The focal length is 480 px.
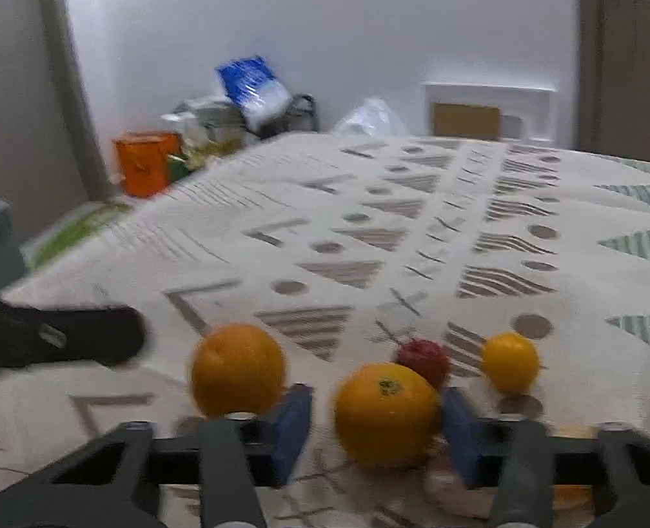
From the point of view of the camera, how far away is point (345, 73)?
1.750 metres

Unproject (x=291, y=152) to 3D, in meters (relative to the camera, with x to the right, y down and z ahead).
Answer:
(-0.035, -0.114, 0.486)

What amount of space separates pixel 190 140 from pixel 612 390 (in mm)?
2159

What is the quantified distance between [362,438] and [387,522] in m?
0.031

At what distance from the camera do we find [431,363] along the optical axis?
0.182 meters

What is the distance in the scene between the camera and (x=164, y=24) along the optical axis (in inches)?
80.74

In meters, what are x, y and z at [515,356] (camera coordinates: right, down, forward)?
(0.075, 0.037, 0.177)

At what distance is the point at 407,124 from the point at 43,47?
6.745 ft

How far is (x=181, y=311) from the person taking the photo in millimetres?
262

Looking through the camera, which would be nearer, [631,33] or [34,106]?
[631,33]

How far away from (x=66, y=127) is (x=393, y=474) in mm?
2861

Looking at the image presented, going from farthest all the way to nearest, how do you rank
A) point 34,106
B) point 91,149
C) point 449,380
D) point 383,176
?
point 91,149
point 34,106
point 383,176
point 449,380

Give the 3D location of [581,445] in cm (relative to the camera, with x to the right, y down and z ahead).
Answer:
(4.9, 3.5, 7.8)

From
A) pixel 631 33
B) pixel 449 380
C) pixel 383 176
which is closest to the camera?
pixel 449 380

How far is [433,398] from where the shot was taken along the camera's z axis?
155 millimetres

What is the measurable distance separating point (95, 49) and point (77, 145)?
1.814 feet

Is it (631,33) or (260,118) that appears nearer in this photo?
(631,33)

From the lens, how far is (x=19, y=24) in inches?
77.66

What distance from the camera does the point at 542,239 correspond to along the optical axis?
268 mm

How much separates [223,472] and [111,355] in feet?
0.193

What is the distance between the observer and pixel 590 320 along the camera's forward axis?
20.1cm

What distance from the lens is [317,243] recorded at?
30.4cm

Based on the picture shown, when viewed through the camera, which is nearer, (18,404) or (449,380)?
(449,380)
